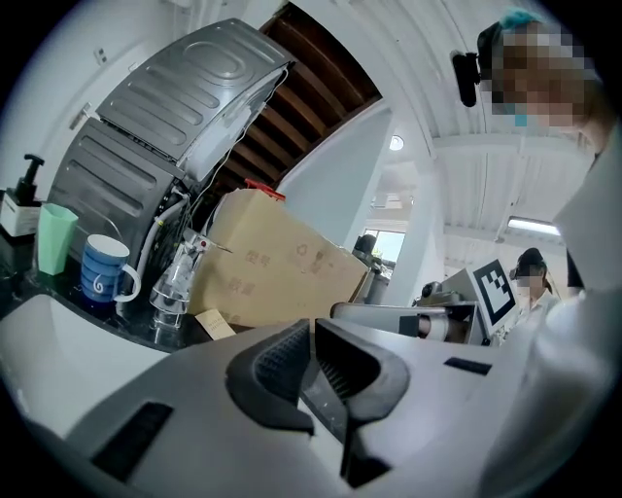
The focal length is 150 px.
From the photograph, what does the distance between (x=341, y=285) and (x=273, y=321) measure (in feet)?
0.85

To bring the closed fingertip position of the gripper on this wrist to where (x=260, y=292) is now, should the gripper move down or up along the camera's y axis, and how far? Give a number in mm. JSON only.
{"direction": "down", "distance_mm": 53}

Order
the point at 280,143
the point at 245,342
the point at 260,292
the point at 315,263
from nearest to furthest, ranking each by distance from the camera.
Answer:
the point at 245,342, the point at 260,292, the point at 315,263, the point at 280,143

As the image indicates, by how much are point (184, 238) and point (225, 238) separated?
0.297 feet

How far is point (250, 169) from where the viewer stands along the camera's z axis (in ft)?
5.71

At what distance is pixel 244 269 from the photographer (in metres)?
0.30

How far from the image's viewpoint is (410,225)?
1344mm

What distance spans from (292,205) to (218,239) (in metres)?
1.29

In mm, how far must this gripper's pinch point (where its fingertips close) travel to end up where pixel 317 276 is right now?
318

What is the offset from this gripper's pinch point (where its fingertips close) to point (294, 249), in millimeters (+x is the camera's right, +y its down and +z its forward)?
(-48, -51, 249)

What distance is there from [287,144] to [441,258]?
432.9 centimetres

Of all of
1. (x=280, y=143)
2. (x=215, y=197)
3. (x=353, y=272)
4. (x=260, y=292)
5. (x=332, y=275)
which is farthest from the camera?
(x=215, y=197)

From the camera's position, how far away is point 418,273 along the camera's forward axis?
1.13 m

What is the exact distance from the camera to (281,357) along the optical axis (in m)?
0.07

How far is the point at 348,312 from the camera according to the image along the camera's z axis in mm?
128

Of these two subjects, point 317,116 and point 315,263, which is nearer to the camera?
point 315,263

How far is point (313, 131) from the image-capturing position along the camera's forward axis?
1337mm

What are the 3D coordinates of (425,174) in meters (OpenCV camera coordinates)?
(1.374, -0.891, 1.398)

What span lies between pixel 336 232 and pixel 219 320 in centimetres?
74.6

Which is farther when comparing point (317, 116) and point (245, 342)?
point (317, 116)

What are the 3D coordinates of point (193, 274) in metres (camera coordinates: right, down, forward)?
(-0.187, 0.042, 0.197)

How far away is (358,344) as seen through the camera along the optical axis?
7.0 cm

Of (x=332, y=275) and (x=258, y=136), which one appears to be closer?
(x=332, y=275)

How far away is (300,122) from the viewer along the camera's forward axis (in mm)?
1261

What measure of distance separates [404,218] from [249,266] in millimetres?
4397

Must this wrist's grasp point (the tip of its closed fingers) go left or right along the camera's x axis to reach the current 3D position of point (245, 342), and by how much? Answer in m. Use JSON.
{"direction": "left", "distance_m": 0.046}

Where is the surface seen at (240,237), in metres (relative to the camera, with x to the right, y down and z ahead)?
(-0.145, -0.022, 0.284)
